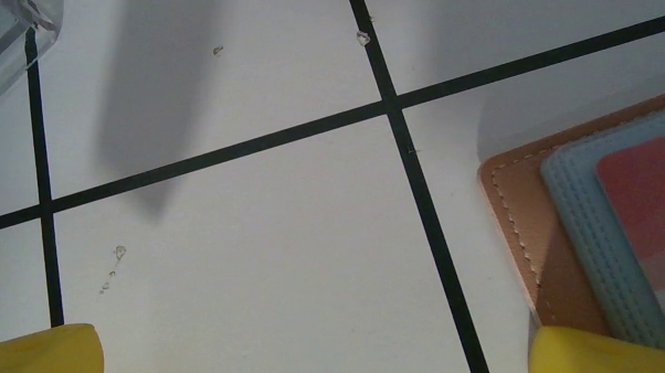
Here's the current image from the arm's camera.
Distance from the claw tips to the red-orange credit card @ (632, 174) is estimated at 3.0 in.
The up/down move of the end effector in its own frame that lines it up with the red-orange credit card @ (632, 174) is 1.4 in up.
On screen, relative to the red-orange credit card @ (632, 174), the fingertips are lower.
